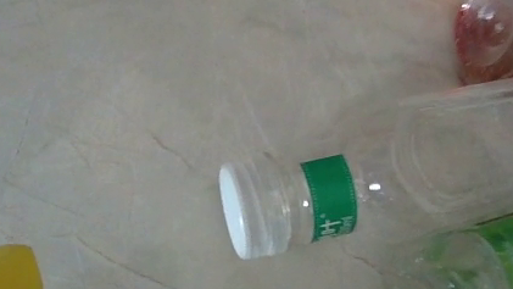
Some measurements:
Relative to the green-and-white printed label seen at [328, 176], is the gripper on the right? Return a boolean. false
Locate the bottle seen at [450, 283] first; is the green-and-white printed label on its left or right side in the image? left
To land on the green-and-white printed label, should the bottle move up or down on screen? up
